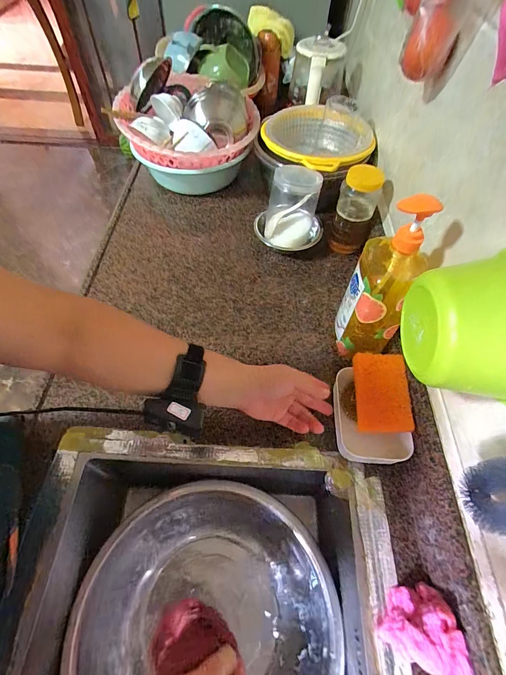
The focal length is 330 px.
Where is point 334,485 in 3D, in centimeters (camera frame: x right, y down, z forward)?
(12.3, 22.4, 50.3)

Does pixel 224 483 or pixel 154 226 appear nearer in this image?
pixel 224 483

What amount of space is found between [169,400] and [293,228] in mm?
517

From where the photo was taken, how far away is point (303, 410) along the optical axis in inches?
19.40

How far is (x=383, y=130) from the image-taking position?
2.524 ft

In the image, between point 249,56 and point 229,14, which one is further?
point 249,56

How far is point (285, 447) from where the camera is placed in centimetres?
52.4

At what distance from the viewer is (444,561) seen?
0.40 meters

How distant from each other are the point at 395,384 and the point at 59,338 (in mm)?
456

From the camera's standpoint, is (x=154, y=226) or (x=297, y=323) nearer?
(x=297, y=323)

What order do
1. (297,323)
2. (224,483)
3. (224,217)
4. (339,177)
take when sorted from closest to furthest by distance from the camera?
1. (224,483)
2. (297,323)
3. (339,177)
4. (224,217)

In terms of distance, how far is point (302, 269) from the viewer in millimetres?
740

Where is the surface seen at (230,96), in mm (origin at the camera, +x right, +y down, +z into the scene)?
(-54, -571, 784)

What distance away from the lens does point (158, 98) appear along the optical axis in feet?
2.53

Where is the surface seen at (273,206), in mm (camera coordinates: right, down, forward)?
(47, -303, 766)

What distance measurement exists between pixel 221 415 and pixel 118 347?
22.8cm

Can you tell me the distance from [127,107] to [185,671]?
106.7 cm

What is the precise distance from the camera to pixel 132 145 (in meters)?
0.76

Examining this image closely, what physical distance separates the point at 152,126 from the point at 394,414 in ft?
2.51

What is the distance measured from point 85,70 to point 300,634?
2671 millimetres

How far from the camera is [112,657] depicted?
0.50 m

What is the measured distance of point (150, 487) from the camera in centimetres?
57.2

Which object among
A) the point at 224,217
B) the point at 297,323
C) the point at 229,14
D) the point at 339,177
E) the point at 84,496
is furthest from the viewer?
the point at 229,14
